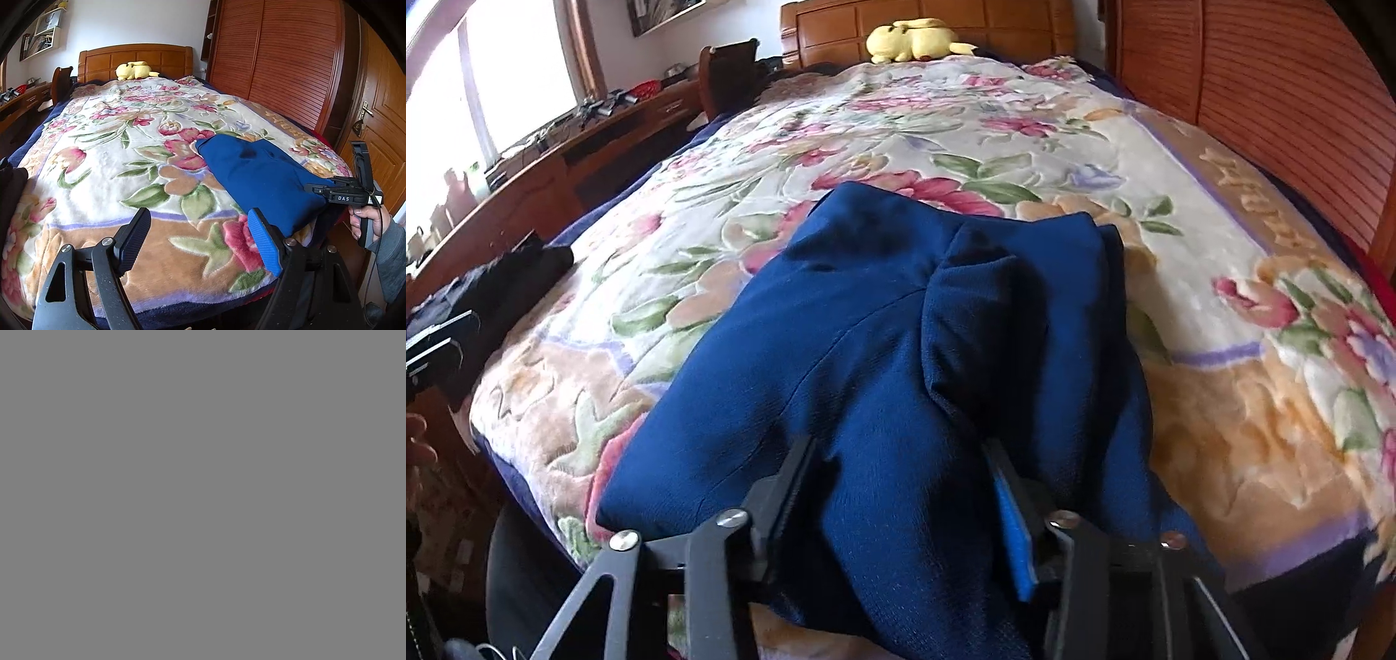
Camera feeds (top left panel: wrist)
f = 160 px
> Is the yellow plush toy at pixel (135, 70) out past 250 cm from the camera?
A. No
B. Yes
A
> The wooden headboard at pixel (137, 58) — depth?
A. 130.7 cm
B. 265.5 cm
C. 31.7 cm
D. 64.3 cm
A
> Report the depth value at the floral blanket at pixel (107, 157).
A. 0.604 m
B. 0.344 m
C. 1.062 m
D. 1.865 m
B
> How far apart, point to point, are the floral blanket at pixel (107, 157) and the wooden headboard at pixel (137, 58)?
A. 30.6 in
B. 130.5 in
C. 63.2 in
C
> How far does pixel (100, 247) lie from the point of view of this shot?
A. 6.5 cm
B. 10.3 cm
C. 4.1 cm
A
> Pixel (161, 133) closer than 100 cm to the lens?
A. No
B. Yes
B
